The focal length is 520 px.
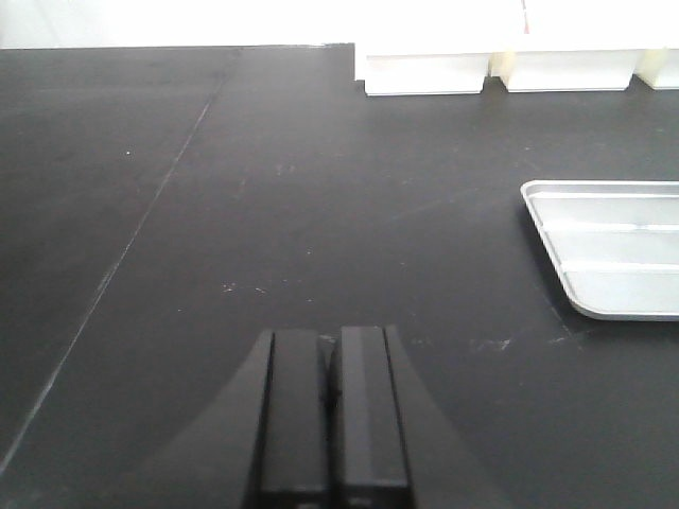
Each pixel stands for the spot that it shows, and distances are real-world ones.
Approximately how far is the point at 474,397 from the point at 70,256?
0.275 m

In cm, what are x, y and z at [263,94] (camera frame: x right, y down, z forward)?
(-7.5, -15.9, 60.5)

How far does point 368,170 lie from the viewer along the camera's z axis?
0.454 m

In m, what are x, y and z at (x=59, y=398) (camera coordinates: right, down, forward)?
(-0.136, 0.083, 0.268)

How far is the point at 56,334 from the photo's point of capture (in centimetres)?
30.3

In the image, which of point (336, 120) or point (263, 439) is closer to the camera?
point (263, 439)

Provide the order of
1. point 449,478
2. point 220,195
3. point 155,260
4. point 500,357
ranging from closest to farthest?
point 449,478 < point 500,357 < point 155,260 < point 220,195

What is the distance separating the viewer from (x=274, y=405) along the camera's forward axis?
88 mm

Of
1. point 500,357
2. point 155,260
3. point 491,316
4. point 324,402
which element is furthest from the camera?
point 155,260

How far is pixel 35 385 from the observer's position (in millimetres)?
275

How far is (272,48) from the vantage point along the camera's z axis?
76.1cm

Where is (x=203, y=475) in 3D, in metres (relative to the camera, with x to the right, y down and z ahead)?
(-0.016, 0.031, 0.068)

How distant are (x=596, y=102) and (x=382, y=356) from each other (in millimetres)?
559

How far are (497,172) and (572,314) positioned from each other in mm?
169

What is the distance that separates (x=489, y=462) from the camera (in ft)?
0.774

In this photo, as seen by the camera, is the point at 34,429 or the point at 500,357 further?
the point at 500,357

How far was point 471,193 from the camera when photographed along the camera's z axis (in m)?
0.418

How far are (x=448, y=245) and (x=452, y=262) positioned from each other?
1.9 cm

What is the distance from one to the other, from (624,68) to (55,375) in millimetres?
590

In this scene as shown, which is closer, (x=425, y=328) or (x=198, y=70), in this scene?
(x=425, y=328)

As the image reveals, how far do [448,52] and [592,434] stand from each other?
410mm

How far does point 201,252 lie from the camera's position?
1.190ft

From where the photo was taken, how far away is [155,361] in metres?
0.287
